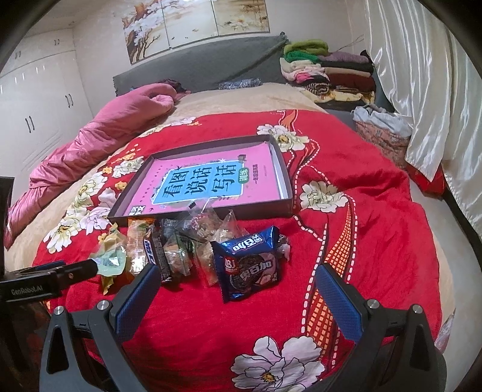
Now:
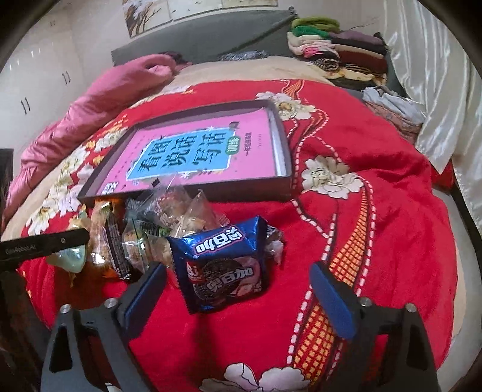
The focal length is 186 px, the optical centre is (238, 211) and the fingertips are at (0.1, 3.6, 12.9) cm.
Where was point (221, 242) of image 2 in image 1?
[249, 243]
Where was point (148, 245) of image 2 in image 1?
[189, 252]
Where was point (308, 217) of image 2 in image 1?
[306, 227]
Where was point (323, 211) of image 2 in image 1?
[317, 222]
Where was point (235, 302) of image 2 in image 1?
[257, 291]
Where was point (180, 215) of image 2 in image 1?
[213, 230]
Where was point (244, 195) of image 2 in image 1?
[257, 214]
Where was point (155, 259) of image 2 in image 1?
[195, 262]
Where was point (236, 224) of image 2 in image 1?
[256, 233]
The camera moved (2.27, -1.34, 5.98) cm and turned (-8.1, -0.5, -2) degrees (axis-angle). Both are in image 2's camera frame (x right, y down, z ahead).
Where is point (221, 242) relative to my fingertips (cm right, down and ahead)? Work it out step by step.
Match in image 1: (249, 243)
Lens distortion: small
Corrected for the turn = (249, 243) rotated by (8.1, 0.5, 2) degrees = (250, 217)
Disparity in x = 250 - 221 = 29 px
Pixels from centre = 250 - 238 = 12 px
Depth = (focal length × move right - pixels from centre × move ahead) / disparity = (186 × 2.27 - 12 × 5.98) / 29 = (422.22 - 71.76) / 29 = 350.46 / 29 = 12.1 cm
Right of the camera = (x - centre x) × depth / focal length = (221 - 238) × 12.1 / 186 = -1.1 cm
Down from the camera = (y - centre y) × depth / focal length = (242 - 211) × 12.1 / 186 = 2.0 cm
Offset = (right, down, depth) - fingertips = (-1.1, 2.0, 12.1) - (0.1, 3.6, 12.9) = (-1.2, -1.6, -0.8) cm
Between the fingers? maybe
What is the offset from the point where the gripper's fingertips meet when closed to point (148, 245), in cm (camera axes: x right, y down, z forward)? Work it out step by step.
Match in image 1: (189, 252)
Lens distortion: too large to triangulate
Depth ≈ 15.3 cm
Right of the camera ≈ -8.2 cm
Down from the camera ≈ 3.1 cm
Offset = (right, down, depth) - fingertips = (-8.2, 3.1, 15.3) - (0.1, 3.6, 12.9) = (-8.3, -0.5, 2.4) cm
Between the fingers? no
